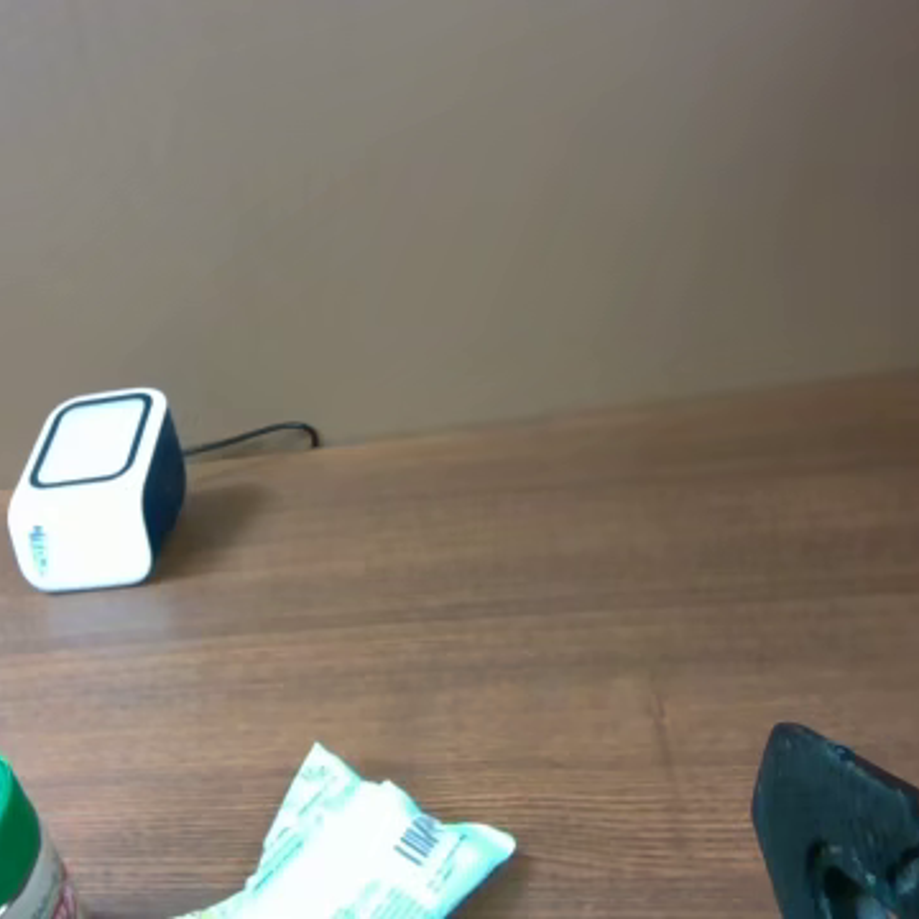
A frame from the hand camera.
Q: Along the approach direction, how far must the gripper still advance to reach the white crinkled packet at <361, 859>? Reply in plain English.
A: In the gripper's forward direction, the gap from the tips to the white crinkled packet at <361, 859> measures 11.7 centimetres.
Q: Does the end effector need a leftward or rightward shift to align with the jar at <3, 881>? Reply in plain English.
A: The jar at <3, 881> lies to the gripper's left.
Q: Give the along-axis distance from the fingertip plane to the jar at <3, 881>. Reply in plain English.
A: The approach-axis offset between the TCP and the jar at <3, 881> is 8.8 centimetres.
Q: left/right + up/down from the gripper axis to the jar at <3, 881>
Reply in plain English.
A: In the tool frame, pointing the fingers straight at the jar at <3, 881> calls for a shift of 10.0 centimetres left and 13.3 centimetres down.
